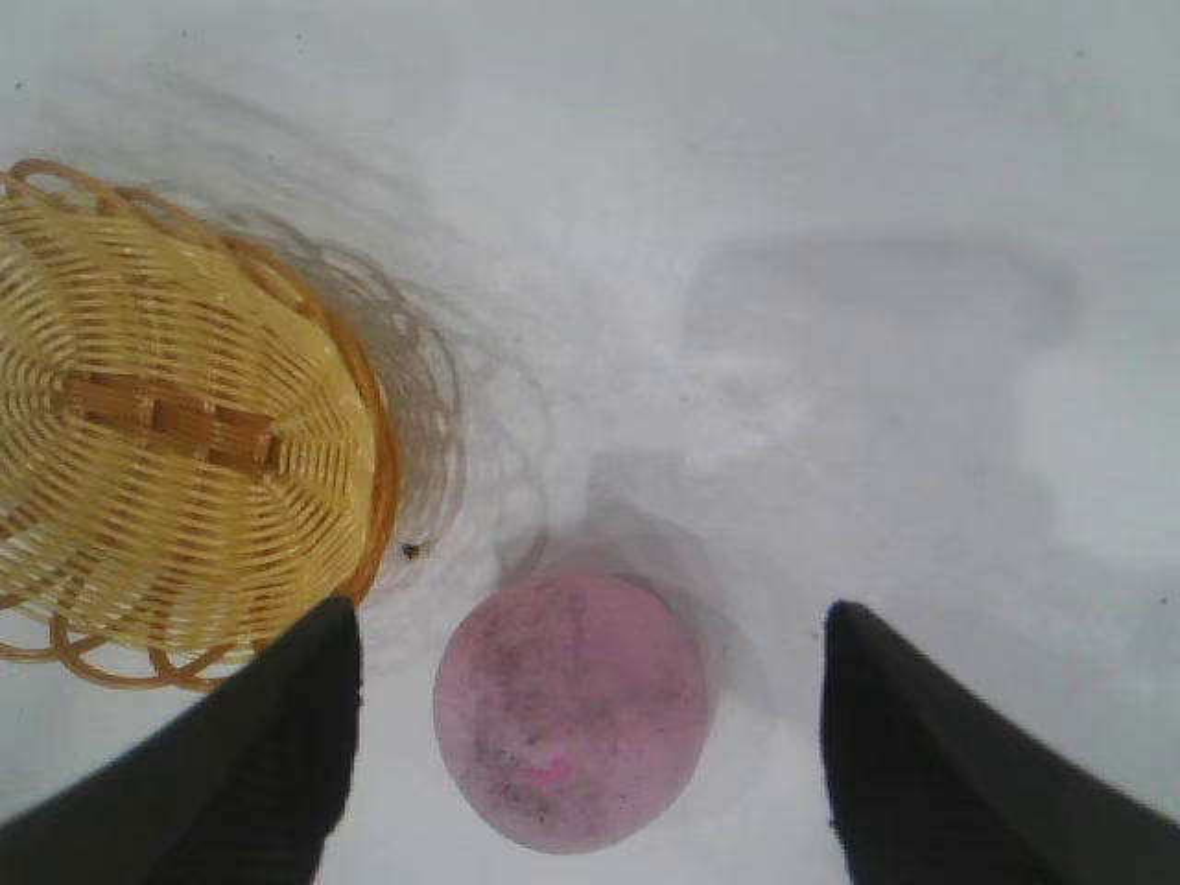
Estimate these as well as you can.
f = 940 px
Set the gripper width for the peach: how wide is it? Measure in metres. I'd say 0.063 m.
Which of the basket and the peach is at the greater distance from the camera? The basket, it's more distant.
